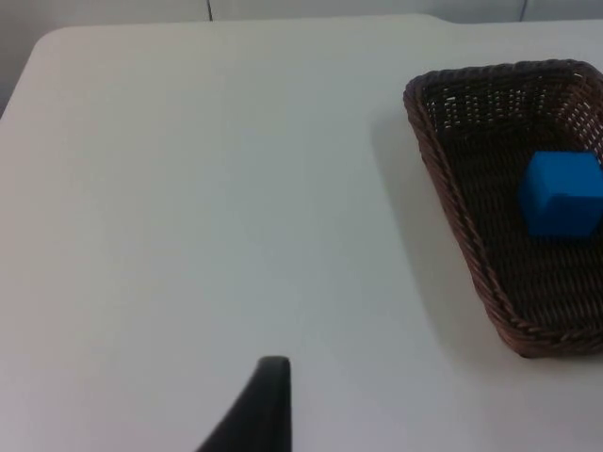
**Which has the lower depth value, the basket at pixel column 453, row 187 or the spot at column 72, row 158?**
basket at pixel column 453, row 187

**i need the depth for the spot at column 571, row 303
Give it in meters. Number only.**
0.451

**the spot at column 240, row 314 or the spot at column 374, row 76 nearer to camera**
spot at column 240, row 314

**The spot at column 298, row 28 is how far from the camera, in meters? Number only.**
0.728

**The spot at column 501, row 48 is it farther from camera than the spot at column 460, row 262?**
Yes

